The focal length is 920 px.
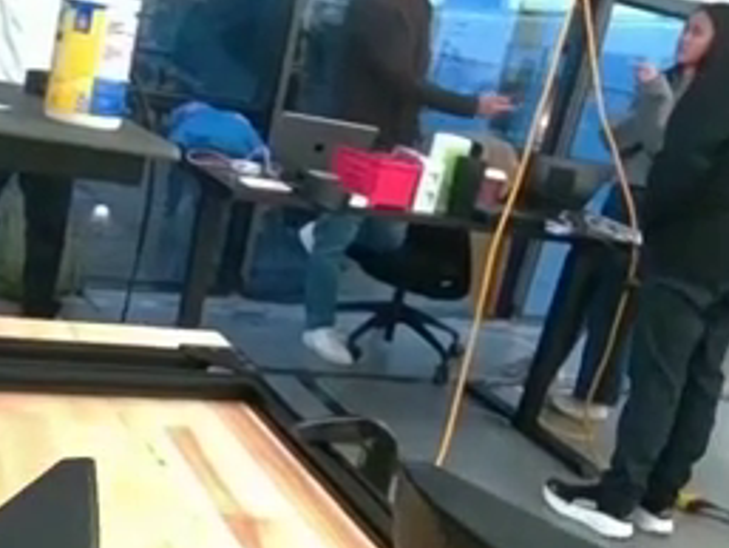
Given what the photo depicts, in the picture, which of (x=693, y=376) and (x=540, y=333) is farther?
(x=540, y=333)

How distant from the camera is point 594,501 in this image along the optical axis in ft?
9.884

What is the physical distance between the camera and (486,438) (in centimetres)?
337.8

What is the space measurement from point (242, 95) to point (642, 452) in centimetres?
190.0

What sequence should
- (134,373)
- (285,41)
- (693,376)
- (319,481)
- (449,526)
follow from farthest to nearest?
(285,41)
(693,376)
(134,373)
(319,481)
(449,526)

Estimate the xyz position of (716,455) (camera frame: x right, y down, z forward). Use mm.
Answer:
(1281, 687, 3728)

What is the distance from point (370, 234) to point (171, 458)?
8.906ft

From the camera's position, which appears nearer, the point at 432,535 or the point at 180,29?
the point at 432,535

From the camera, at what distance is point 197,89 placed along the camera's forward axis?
3518 mm

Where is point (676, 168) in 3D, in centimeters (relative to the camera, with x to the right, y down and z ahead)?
(81.4, -27.5, 272.3)

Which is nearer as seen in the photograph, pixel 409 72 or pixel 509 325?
pixel 409 72

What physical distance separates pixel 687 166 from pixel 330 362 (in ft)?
4.829

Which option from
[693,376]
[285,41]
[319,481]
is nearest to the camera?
[319,481]

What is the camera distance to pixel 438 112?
135.97 inches

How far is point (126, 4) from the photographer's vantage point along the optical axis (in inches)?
49.78

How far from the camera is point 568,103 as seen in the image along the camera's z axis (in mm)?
3907

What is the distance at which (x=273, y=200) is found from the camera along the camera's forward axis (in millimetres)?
2647

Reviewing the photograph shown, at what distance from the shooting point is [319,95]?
3637 millimetres

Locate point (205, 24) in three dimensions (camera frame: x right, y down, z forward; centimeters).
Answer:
(-60.5, -93.9, 349.5)

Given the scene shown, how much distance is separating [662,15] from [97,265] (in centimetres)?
265.3

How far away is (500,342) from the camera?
3.802 metres

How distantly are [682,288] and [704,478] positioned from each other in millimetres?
1025

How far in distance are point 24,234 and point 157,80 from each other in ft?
2.790
